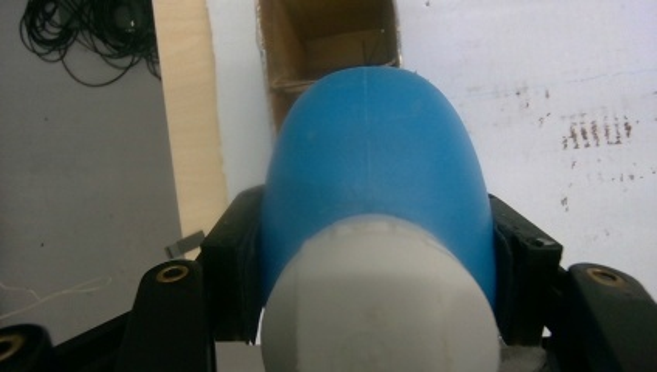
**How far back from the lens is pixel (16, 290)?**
128 centimeters

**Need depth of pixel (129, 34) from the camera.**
114 centimeters

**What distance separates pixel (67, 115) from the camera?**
121 centimeters

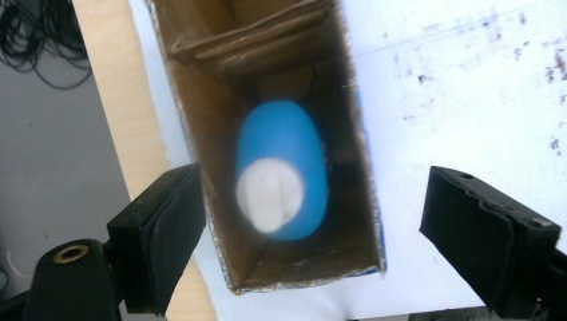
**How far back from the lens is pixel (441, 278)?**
32 centimeters

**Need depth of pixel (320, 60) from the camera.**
30 centimeters

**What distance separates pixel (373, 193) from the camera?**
15 centimeters

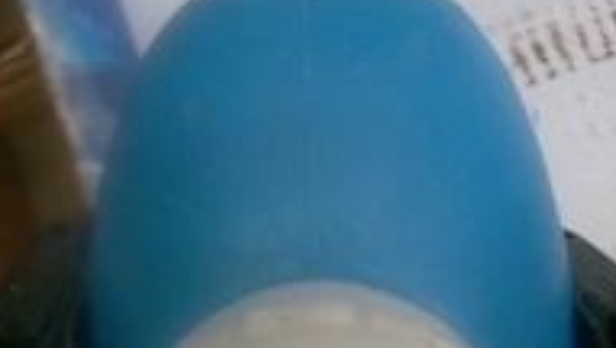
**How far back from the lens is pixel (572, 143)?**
41 centimeters

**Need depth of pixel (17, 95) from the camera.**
31 centimeters

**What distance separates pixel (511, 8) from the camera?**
41 centimeters

